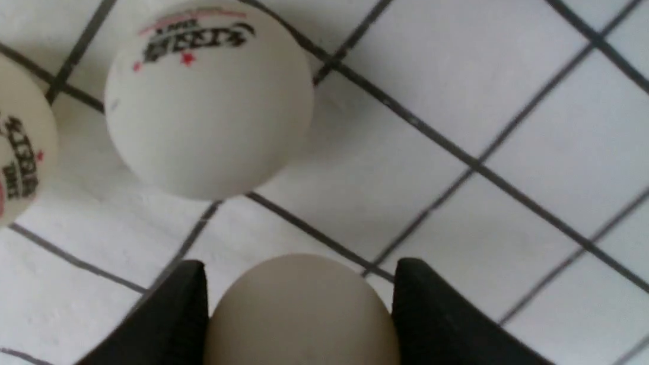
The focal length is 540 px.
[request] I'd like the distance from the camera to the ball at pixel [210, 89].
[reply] About 8.9 cm
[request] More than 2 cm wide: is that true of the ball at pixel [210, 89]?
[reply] Yes
